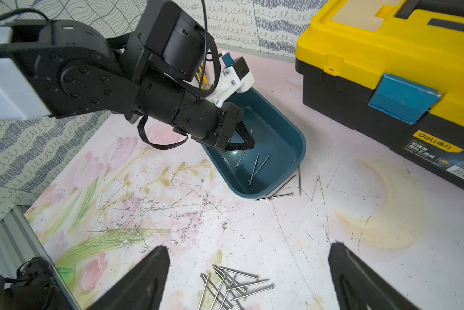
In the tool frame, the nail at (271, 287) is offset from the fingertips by 1.5 inches to the right, 9.1 inches down and 4.2 inches forward.
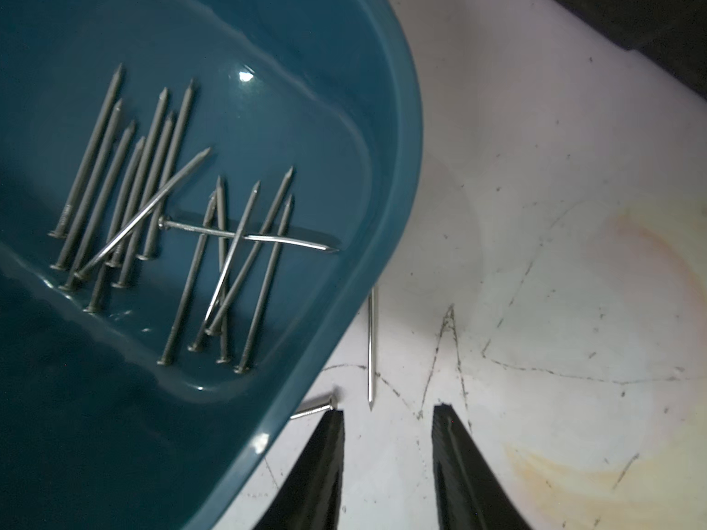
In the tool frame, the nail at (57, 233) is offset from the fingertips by 5.6 inches to the left, 1.3 inches up and 2.3 inches forward.
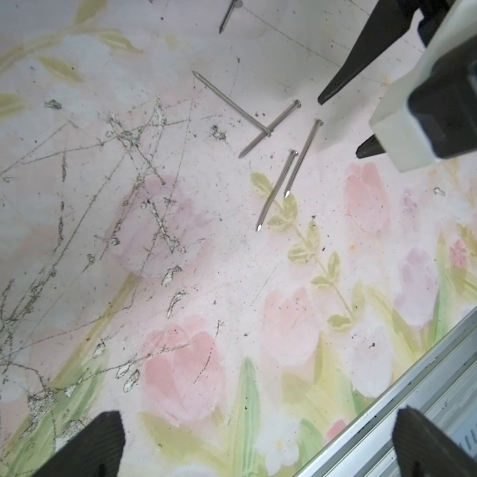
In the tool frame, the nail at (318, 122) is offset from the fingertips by 2.1 inches to the right, 2.7 inches up and 9.0 inches forward.
